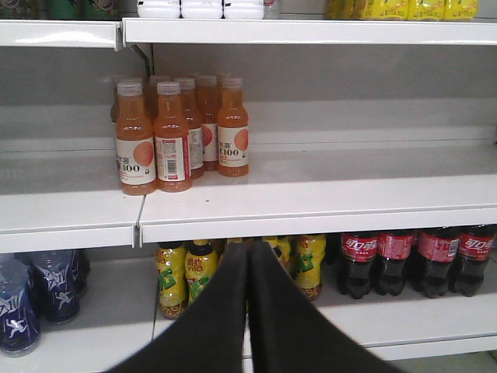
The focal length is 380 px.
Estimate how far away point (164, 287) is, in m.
0.802
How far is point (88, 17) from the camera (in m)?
0.736
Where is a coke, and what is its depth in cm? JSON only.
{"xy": [477, 238], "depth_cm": 84.6}
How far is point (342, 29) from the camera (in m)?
0.525
